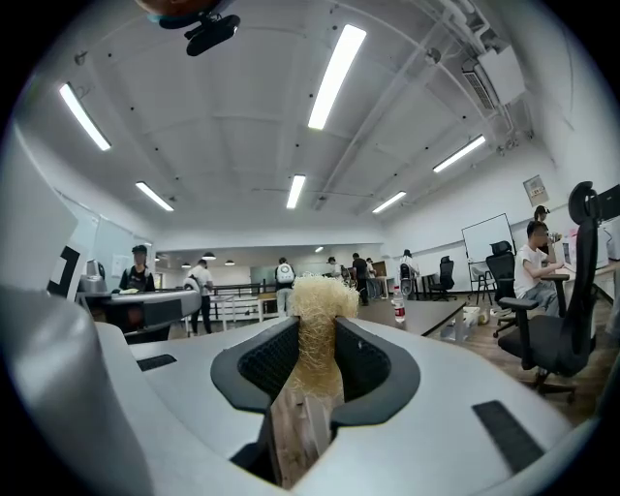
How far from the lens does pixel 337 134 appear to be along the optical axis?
90.17 inches

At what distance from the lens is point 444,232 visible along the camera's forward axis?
329.0cm

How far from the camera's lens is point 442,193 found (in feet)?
10.713

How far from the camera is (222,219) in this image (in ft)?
12.722

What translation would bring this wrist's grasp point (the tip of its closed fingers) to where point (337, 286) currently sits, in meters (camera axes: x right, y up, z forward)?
(0.022, 0.023, 0.001)

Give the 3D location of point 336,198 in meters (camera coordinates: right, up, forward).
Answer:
(0.618, 1.532, 4.465)

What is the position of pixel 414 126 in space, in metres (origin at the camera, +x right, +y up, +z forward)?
(1.773, 2.200, 1.919)

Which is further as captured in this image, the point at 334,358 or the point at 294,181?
the point at 294,181

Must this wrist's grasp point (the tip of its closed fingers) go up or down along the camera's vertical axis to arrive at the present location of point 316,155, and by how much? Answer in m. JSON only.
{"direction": "up", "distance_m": 2.019}

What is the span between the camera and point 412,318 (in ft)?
2.597

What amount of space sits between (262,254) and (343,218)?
3581 millimetres

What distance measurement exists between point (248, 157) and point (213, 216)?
2209mm

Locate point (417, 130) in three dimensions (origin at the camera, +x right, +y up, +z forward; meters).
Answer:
(1.874, 2.184, 1.981)

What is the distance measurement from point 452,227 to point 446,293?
5.759ft

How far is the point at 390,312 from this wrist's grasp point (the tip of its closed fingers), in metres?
1.176

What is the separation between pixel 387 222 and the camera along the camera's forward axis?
545.0 centimetres

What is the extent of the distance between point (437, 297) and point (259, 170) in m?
5.554

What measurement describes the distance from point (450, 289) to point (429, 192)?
2867mm

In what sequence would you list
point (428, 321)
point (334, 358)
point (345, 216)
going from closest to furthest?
point (334, 358)
point (428, 321)
point (345, 216)

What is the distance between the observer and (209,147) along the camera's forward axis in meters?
2.207

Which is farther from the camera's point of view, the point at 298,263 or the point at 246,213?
the point at 298,263

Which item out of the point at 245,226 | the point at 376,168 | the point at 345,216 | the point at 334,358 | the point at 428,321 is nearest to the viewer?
the point at 334,358

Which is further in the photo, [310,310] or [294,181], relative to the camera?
[294,181]

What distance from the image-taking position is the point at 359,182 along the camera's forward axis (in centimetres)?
373.6

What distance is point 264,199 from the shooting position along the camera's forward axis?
4209 mm

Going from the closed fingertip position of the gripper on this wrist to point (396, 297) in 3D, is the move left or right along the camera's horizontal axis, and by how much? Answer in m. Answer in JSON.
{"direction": "right", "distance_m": 0.504}

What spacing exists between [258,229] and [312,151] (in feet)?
8.676
